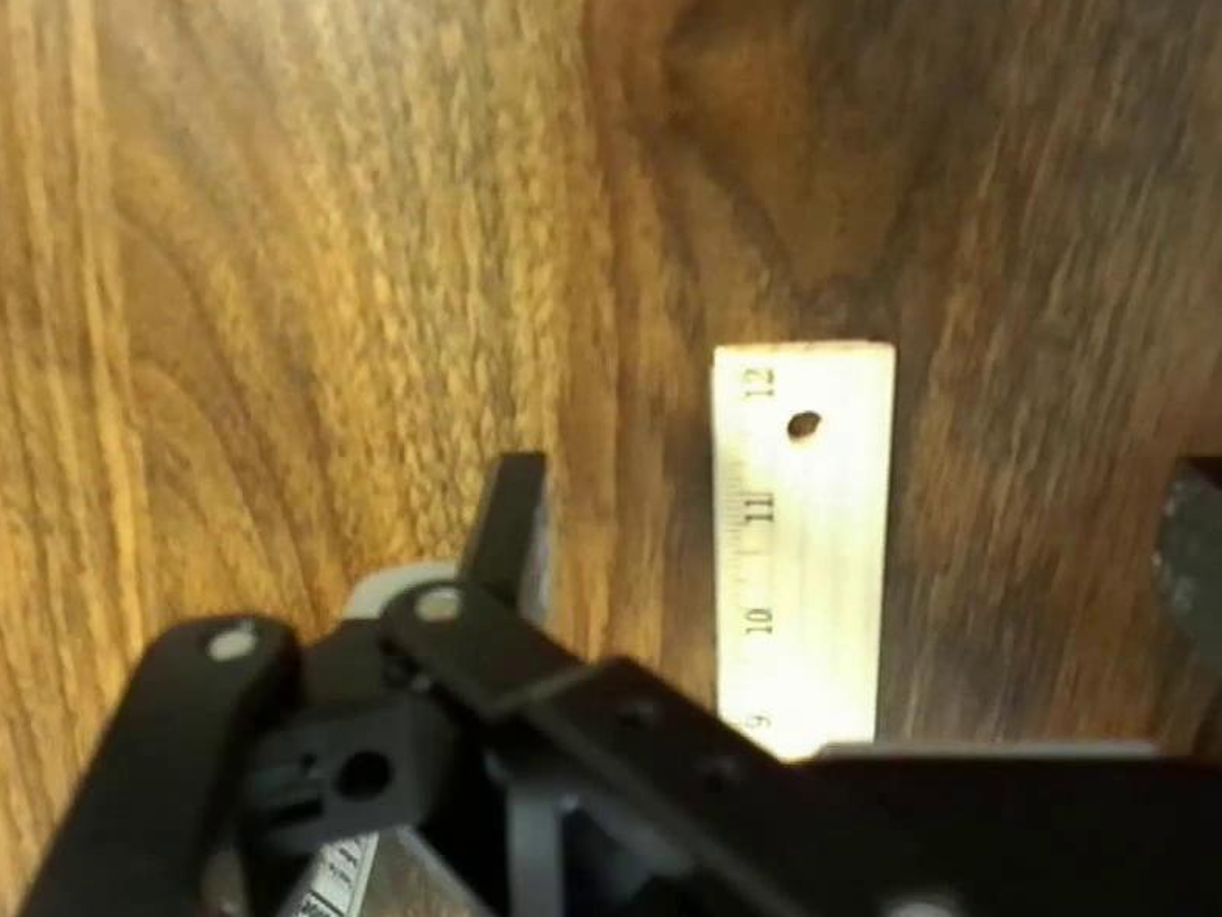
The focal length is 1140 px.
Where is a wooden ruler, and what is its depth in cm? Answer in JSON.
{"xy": [796, 390], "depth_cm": 20.0}
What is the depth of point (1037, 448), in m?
0.210
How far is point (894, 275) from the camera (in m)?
0.195
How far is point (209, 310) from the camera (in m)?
0.195
